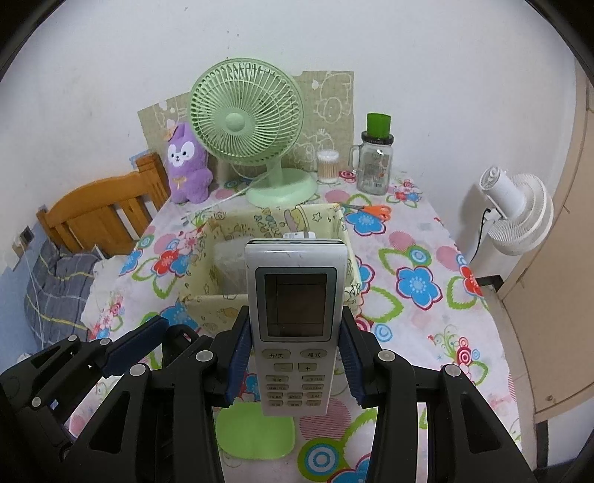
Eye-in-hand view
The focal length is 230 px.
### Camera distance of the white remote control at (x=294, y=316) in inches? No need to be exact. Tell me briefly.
Looking through the camera, the white remote control at (x=294, y=316) is about 4 in away.

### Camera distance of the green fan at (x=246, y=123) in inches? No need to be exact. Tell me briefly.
Looking through the camera, the green fan at (x=246, y=123) is about 13 in away.

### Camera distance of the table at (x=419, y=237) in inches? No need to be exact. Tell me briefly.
Looking through the camera, the table at (x=419, y=237) is about 16 in away.

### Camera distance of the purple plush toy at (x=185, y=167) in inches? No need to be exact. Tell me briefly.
Looking through the camera, the purple plush toy at (x=185, y=167) is about 20 in away.

